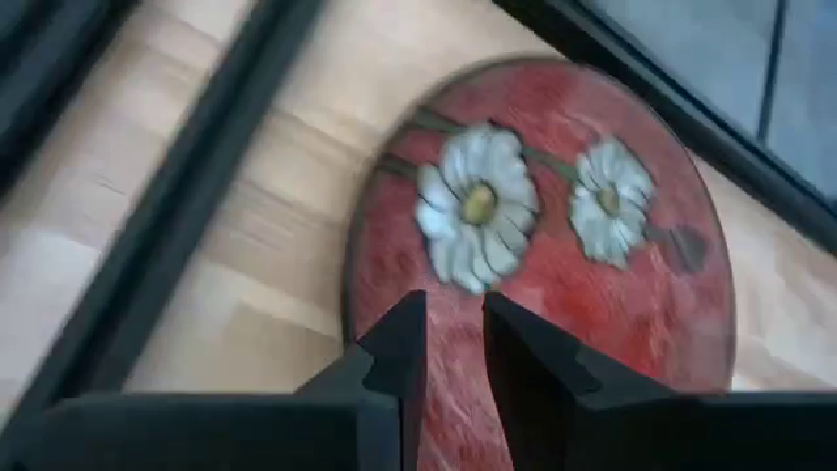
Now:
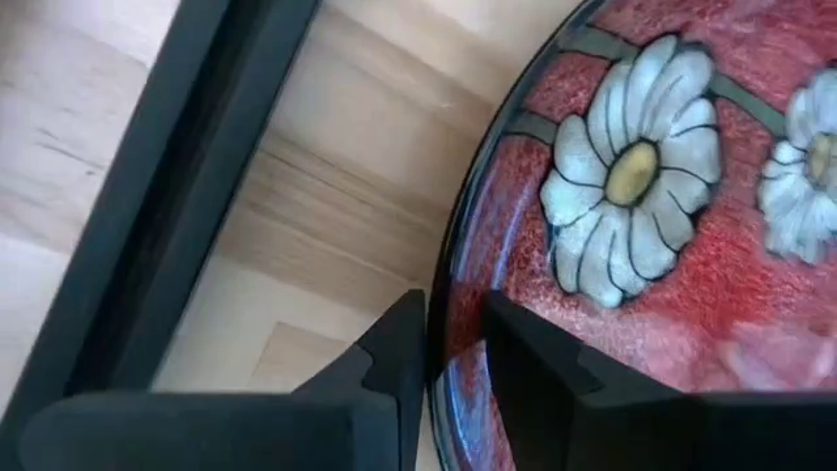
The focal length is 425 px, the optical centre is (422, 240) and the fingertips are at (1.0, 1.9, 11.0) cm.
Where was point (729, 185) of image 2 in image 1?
[547, 213]
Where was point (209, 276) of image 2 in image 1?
[192, 267]
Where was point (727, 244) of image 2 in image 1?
[554, 252]
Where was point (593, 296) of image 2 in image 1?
[462, 285]
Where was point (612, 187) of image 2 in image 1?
[465, 212]
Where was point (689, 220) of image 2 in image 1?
[525, 237]
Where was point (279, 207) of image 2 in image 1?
[240, 224]
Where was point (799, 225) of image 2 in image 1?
[605, 241]
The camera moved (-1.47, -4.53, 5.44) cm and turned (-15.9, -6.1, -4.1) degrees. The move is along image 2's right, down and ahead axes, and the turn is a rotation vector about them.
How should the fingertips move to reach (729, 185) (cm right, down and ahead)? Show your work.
Same point in image 1: (547, 213)
Lens distortion: small
Without the rotation = (547, 213) rotated by (15.9, 6.1, 4.1) degrees = (613, 97)
Disparity in x = 613 - 729 = -116 px
Pixels from centre = 613 - 422 = 191 px
Depth = (focal length · move right - pixels from centre · move ahead) / disparity = (425 · (-1.47) - 191 · 5.44) / (-116) = (-624.75 - 1039.04) / (-116) = -1663.79 / (-116) = 14.3 cm
Right of the camera ≈ 10.5 cm
Down from the camera ≈ -1.9 cm
Offset = (right, down, depth) - fingertips = (10.5, -1.9, 14.3) - (1.0, 1.9, 11.0) = (9.5, -3.8, 3.3) cm
Between the fingers? no
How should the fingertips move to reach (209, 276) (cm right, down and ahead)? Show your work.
Same point in image 1: (192, 267)
Lens distortion: small
Without the rotation = (192, 267) rotated by (15.9, 6.1, 4.1) degrees = (246, 134)
Disparity in y = 134 - 276 = -142 px
Pixels from centre = 134 - 240 = -106 px
Depth = (focal length · move down - pixels from centre · move ahead) / disparity = (425 · (-4.53) - (-106) · 5.44) / (-142) = (-1925.25 - (-576.64)) / (-142) = -1348.61 / (-142) = 9.5 cm
Right of the camera = (x - centre x) · depth / focal length = (209 - 422) · 9.5 / 425 = -4.8 cm
Down from the camera = (y - centre y) · depth / focal length = (276 - 240) · 9.5 / 425 = 0.8 cm
Offset = (right, down, depth) - fingertips = (-4.8, 0.8, 9.5) - (1.0, 1.9, 11.0) = (-5.8, -1.1, -1.5) cm
Between the fingers? no
